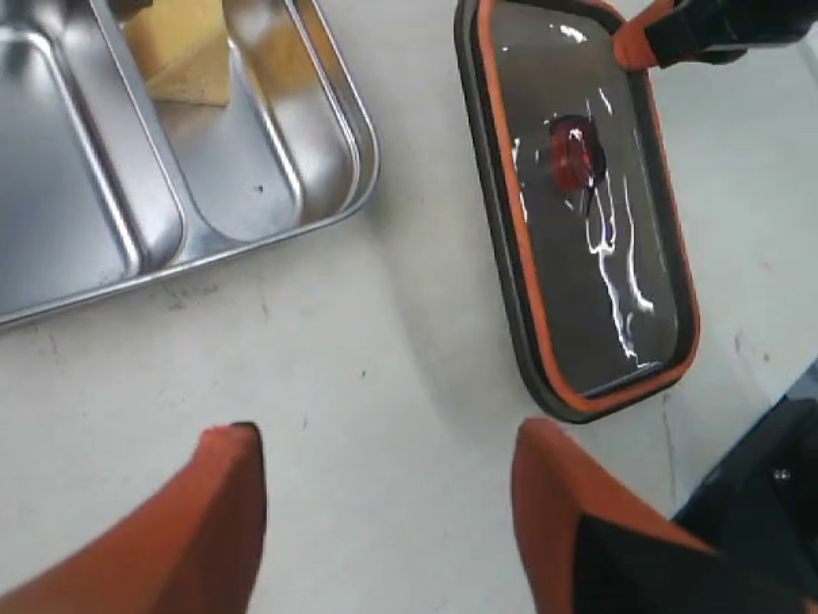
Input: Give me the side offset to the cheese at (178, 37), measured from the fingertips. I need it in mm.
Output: left by 86 millimetres
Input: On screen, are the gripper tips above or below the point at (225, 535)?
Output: above
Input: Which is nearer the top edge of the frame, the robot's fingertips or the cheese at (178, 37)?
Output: the cheese at (178, 37)
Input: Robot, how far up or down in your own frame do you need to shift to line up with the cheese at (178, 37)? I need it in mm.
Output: up by 74 millimetres
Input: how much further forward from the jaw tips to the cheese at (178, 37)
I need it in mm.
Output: approx. 198 millimetres
